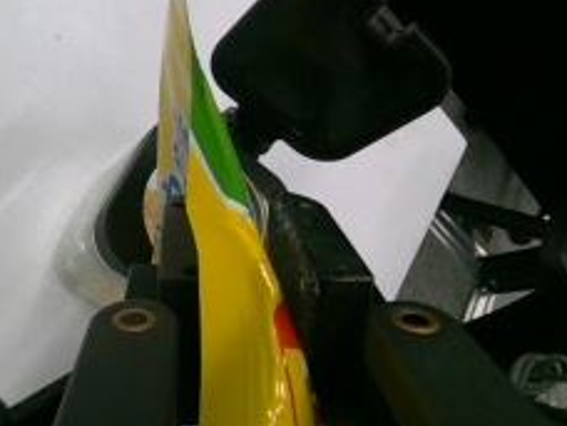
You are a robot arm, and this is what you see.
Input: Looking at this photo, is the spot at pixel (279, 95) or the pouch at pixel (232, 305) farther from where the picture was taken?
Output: the spot at pixel (279, 95)
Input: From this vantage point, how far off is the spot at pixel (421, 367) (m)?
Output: 0.069 m
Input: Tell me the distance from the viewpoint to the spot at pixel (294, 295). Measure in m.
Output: 0.090 m
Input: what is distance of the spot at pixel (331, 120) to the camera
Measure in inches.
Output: 9.0 in
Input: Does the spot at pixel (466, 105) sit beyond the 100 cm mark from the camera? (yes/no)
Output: yes
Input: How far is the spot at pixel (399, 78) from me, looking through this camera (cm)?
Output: 20.4 cm
